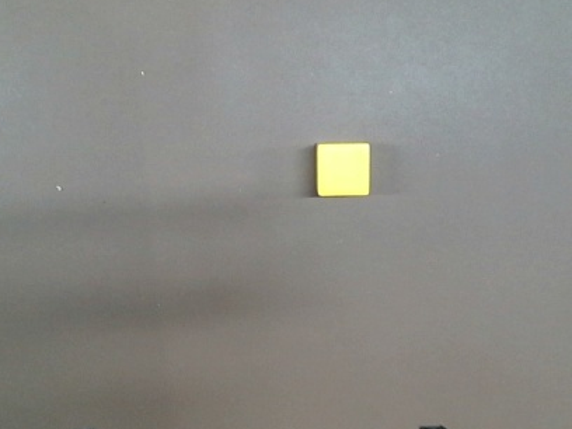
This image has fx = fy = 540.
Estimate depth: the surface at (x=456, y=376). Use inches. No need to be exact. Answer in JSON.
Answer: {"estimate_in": 24}
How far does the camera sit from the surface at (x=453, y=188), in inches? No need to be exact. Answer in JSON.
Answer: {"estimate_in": 22}
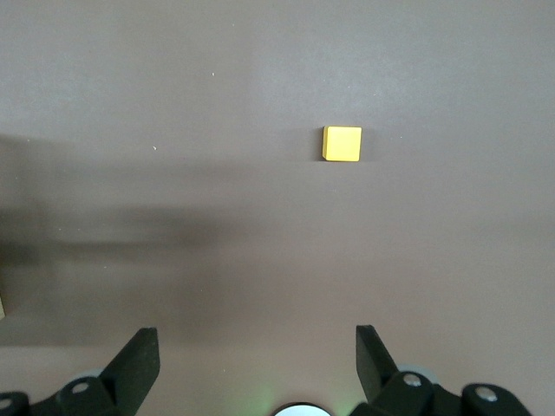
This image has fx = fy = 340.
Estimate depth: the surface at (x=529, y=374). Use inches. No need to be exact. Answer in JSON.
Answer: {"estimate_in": 26}
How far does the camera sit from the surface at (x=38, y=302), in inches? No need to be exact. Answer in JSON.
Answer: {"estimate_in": 25}
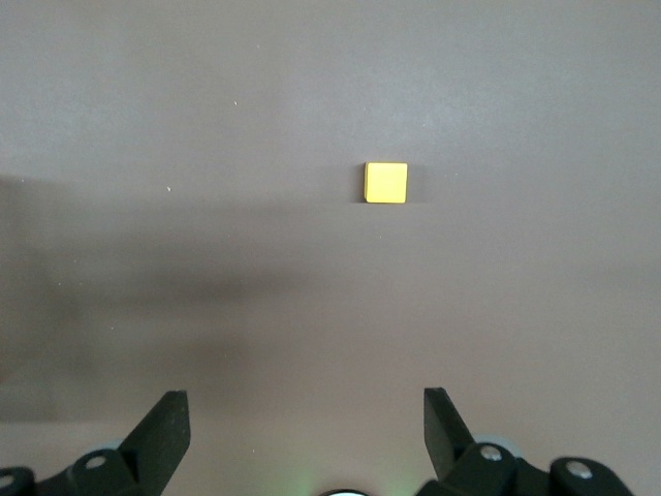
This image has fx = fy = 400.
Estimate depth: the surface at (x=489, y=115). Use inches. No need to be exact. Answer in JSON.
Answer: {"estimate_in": 21}
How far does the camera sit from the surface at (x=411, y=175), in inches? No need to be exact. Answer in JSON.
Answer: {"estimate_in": 22}
